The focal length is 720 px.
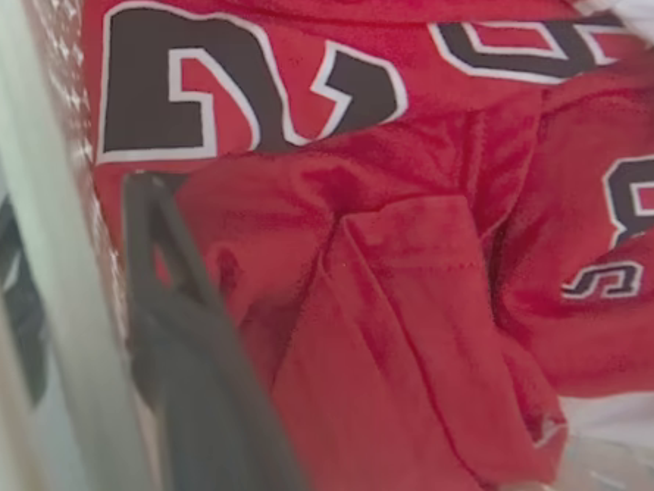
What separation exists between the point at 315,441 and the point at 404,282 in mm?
54

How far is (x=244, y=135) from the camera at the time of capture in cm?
22.3

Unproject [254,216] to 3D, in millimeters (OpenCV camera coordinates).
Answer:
(-23, -9, 233)

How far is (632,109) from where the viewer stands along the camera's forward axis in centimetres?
24.3

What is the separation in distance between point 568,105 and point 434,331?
0.269ft

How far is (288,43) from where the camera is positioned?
8.76 inches

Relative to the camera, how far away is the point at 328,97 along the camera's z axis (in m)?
0.228

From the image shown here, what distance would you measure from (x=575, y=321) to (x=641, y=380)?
28 millimetres

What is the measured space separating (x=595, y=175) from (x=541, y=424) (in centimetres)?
7.4

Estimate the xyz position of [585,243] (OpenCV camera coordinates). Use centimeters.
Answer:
(7.2, -0.2, 24.0)

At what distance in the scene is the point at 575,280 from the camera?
0.245m

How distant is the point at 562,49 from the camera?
24.0 cm

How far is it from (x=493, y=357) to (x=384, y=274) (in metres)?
0.037

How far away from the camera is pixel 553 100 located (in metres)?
0.245

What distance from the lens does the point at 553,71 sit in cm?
24.2

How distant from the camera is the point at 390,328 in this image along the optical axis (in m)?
0.231

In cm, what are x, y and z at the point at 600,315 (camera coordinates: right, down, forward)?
(7.7, 1.9, 24.8)

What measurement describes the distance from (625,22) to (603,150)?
0.124 ft
